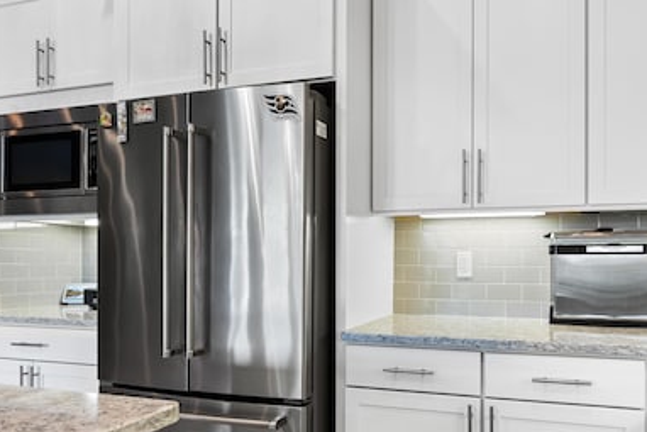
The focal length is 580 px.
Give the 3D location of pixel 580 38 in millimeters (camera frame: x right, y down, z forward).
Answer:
(928, -642, 2071)

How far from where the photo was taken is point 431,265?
2.54 m

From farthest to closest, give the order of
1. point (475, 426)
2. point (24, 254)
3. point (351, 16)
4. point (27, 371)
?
1. point (24, 254)
2. point (27, 371)
3. point (351, 16)
4. point (475, 426)

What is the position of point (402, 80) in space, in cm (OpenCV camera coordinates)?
(32, -53, 234)

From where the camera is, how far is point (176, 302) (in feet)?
6.95

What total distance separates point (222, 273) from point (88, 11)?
1.58m

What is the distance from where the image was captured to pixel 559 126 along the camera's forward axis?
6.84ft

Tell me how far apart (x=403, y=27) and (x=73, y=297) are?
2188mm

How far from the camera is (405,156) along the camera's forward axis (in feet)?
7.56

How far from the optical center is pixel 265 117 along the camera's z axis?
2.05 m

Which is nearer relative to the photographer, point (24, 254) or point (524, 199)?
point (524, 199)

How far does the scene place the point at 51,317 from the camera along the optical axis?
104 inches

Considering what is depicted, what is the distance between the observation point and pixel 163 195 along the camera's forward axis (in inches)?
85.5

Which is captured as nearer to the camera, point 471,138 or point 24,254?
point 471,138

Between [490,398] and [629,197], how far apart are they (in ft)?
2.87

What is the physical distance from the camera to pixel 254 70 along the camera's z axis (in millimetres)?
2295

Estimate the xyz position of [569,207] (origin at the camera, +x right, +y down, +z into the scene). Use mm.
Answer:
(906, -33, 2061)

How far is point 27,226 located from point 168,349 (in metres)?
1.58

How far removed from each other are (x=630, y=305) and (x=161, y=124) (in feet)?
6.06

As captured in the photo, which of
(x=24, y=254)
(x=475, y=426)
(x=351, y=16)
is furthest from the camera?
(x=24, y=254)

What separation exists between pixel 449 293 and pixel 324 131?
3.00ft

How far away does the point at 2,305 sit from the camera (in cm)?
310

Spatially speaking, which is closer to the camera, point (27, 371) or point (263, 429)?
point (263, 429)
